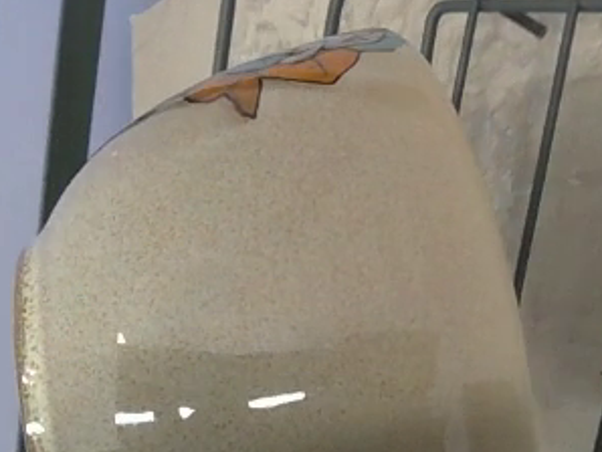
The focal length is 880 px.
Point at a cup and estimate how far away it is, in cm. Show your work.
Pixel: (277, 412)
Endpoints: (25, 430), (521, 345)
Apparent size = √((521 - 25)² + (430 - 345)²) = 503 px
Physical size ≈ 6.0 cm
Distance from the camera = focal length × physical size / apparent size = 880 × 6.0 / 503 = 10.5 cm
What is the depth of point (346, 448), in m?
0.096
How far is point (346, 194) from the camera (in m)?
0.099
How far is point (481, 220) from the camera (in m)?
0.101
